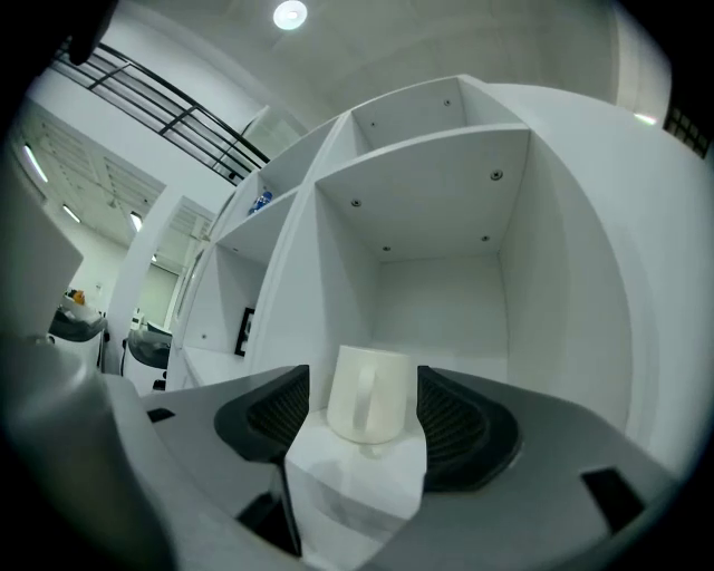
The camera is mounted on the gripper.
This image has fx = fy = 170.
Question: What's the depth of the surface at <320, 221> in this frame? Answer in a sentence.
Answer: The surface at <320, 221> appears at a camera distance of 21.4 cm.

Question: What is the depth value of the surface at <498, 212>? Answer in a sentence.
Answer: The photo places the surface at <498, 212> at a depth of 18.9 cm.

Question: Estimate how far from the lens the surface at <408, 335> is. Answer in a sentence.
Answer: Along the camera's viewing axis, the surface at <408, 335> is 30.7 cm out.

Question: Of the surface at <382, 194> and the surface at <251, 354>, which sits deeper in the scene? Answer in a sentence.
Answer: Measured from the camera, the farther of the surface at <382, 194> and the surface at <251, 354> is the surface at <382, 194>.

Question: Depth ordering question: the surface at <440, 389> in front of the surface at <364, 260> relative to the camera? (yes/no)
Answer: Yes.

